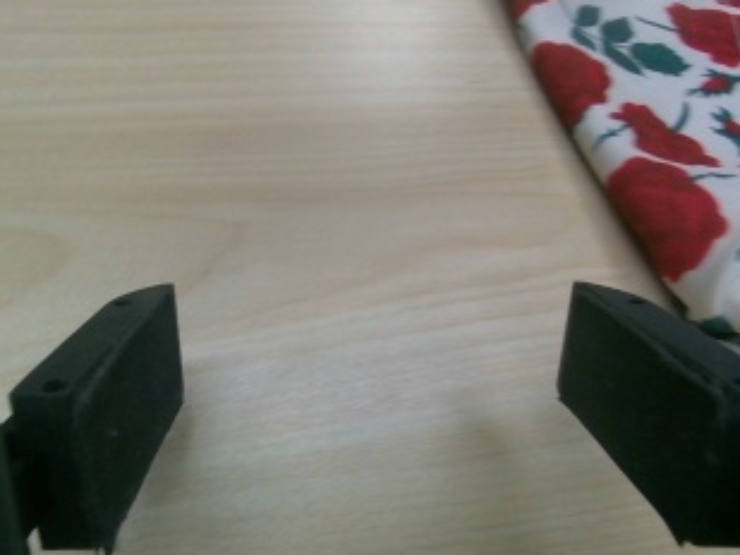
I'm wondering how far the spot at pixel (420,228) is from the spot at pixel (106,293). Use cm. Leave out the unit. 8.0
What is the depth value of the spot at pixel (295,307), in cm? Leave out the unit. 12.2
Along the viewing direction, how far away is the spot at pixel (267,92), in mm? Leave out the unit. 154
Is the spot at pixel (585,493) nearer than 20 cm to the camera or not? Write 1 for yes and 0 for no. 1
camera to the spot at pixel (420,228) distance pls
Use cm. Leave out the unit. 14.0
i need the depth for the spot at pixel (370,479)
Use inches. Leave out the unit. 4.2
